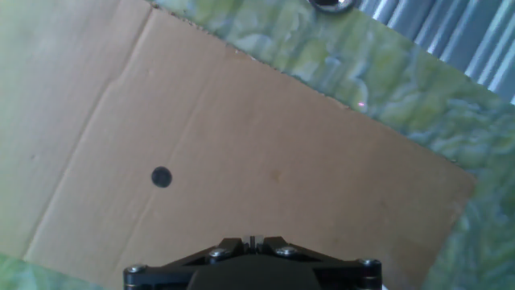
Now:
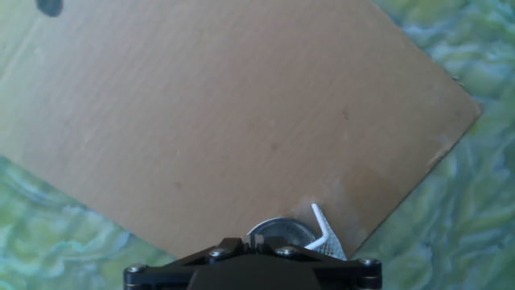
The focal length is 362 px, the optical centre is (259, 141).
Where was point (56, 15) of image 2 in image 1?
[164, 185]
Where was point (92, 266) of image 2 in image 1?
out of view
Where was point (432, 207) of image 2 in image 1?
[458, 256]
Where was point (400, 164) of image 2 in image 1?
[428, 231]
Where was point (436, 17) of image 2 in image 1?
[429, 123]
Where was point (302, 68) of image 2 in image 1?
[345, 179]
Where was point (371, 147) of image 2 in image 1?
[405, 224]
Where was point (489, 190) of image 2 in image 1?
[495, 233]
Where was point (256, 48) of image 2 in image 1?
[309, 173]
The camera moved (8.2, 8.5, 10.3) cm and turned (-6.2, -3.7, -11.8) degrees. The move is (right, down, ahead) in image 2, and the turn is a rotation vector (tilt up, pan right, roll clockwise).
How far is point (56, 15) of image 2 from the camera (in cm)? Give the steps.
Match in image 1: (164, 185)
Lens distortion: small
Corrected for the turn = (164, 185) rotated by (6.2, 3.7, 11.8) degrees = (186, 128)
Shift in x = 186 - 56 = 130 px
Pixels from centre = 186 - 259 = -73 px
Depth = (focal length · move right - pixels from centre · move ahead) / shift = (362 · 8.2 - (-73) · 10.3) / 130 = (2968.4 - (-751.9)) / 130 = 3720.3 / 130 = 28.6 cm
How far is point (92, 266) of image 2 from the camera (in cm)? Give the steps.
Match in image 1: out of view, so can't triangulate
Depth by eye ≈ 36.0 cm
